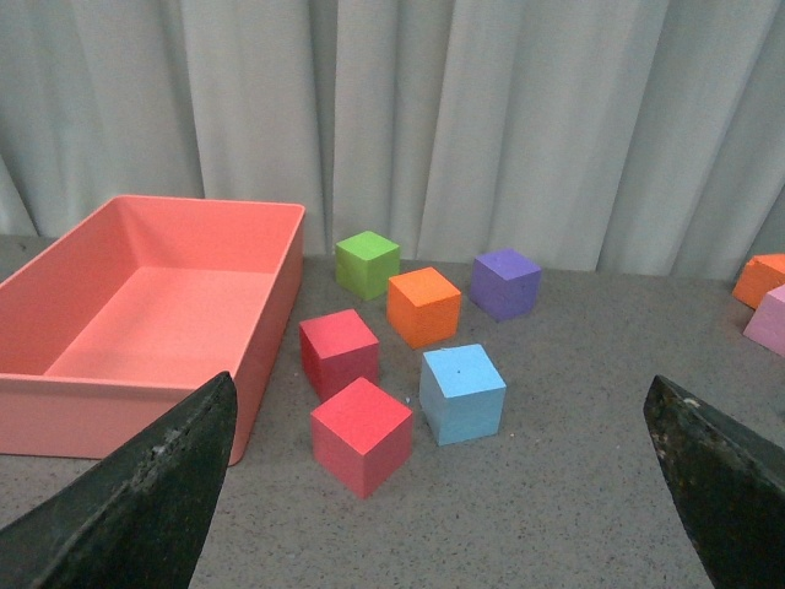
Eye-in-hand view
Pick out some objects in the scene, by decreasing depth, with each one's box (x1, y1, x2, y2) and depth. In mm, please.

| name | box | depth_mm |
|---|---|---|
| gray curtain | [0, 0, 785, 280] | 640 |
| orange cube | [732, 254, 785, 309] | 637 |
| green cube | [335, 231, 400, 301] | 597 |
| pink plastic bin | [0, 195, 304, 464] | 585 |
| pink cube | [743, 286, 785, 357] | 585 |
| purple cube | [470, 249, 541, 321] | 575 |
| orange cube | [386, 268, 461, 348] | 523 |
| pink cube | [299, 309, 379, 402] | 453 |
| light blue cube | [419, 344, 507, 445] | 408 |
| pink cube | [312, 378, 413, 498] | 372 |

